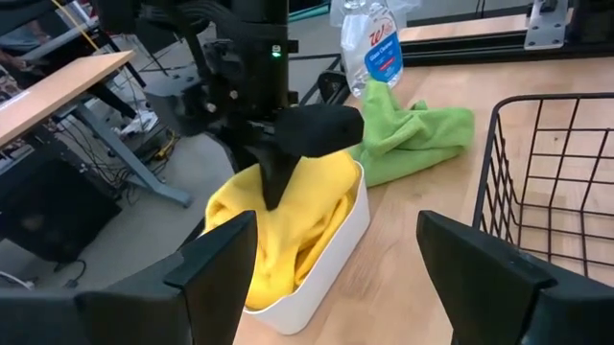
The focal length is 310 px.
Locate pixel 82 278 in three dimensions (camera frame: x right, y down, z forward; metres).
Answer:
(-1.419, 0.645, 1.918)

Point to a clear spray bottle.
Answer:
(374, 48)

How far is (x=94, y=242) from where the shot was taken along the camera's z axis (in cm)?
214.0

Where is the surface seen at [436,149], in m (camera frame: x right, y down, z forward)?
(0.165, -0.034, 0.401)

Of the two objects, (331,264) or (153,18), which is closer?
(153,18)

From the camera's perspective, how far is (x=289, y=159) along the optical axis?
0.877 feet

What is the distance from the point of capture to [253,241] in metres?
0.101

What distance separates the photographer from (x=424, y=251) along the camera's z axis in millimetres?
102

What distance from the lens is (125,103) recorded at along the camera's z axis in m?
3.090

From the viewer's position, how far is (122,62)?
63.61 inches

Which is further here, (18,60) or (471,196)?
(18,60)

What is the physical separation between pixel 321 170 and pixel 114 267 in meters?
2.043

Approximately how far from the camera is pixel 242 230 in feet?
0.288

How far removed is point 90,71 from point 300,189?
71.95 inches

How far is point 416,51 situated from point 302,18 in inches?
160.43

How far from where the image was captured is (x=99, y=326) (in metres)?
0.038

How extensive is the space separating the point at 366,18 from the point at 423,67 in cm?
16.6

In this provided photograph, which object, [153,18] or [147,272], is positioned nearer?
[147,272]
